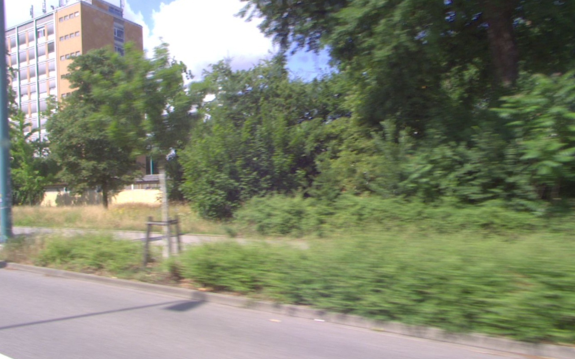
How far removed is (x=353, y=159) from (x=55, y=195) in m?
38.4

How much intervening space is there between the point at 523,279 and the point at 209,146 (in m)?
16.9

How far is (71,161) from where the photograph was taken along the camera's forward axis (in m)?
28.2

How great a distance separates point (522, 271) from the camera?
4.84 metres

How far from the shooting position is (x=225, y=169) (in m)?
20.1

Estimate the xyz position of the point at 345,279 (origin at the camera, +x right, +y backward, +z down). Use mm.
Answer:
(726, -5495, 1219)

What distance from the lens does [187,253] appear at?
765 centimetres

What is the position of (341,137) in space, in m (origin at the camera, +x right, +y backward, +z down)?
(2.99, -24.50, -2.23)

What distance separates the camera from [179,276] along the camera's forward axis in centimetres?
794

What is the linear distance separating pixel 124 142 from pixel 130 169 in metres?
22.3

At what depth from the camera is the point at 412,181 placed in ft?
40.8

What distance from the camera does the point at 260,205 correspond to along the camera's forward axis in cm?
1508

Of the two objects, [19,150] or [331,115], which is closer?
[331,115]

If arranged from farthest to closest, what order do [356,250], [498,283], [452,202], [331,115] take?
[331,115], [452,202], [356,250], [498,283]

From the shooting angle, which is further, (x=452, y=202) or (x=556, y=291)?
(x=452, y=202)

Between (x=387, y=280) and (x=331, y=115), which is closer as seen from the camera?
(x=387, y=280)

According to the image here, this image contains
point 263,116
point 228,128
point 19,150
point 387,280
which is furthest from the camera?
point 19,150

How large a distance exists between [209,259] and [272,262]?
1.13 metres

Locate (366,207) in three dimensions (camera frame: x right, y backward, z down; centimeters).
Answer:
(223, -1245, 78)

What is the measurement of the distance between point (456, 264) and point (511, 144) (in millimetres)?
7822

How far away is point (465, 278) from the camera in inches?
184

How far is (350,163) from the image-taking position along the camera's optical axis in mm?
22900

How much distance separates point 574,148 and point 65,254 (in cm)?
1174
